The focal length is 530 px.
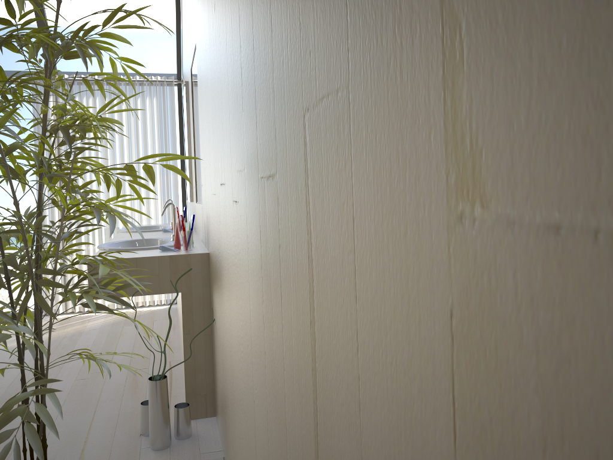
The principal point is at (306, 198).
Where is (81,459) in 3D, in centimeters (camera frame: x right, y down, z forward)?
(-91, 105, 214)

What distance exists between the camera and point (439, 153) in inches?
13.9

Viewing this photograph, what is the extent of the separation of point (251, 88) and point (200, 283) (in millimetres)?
1549

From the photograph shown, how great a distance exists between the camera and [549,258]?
0.83 feet

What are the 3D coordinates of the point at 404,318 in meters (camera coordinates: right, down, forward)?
(0.08, 0.09, 0.42)

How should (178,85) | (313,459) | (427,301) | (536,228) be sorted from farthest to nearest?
(178,85), (313,459), (427,301), (536,228)

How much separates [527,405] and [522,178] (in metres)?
0.12

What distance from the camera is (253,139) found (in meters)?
1.09

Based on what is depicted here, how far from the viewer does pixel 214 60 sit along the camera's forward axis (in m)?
1.84

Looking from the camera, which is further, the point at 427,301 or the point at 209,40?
the point at 209,40

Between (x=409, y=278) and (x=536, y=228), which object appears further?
(x=409, y=278)

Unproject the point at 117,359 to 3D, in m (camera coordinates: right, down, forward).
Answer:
(-1.21, 1.03, 3.40)

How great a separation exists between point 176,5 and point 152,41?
11020 millimetres

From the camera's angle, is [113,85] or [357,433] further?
[113,85]

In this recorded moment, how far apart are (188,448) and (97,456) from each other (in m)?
0.37

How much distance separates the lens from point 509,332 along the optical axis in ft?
0.94

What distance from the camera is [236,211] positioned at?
1.43 m

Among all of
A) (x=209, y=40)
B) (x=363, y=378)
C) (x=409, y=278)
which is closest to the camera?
(x=409, y=278)

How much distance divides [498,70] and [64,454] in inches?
97.1

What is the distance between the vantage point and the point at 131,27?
1360 millimetres

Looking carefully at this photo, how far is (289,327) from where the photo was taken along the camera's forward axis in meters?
0.83

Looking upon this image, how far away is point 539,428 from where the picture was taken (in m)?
0.27

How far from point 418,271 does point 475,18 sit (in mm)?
179
